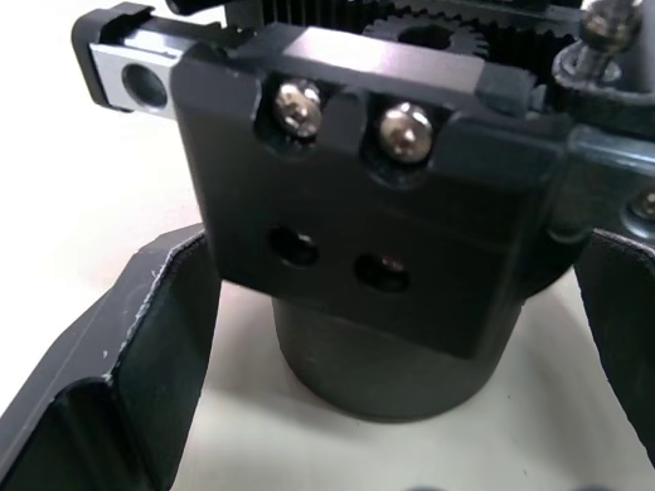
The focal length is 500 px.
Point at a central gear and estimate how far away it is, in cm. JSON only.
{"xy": [428, 32], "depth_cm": 6.5}
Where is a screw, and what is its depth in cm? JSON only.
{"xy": [297, 105], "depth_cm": 4.9}
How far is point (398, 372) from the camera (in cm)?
7.7
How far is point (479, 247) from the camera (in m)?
0.05
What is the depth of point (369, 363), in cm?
7.7
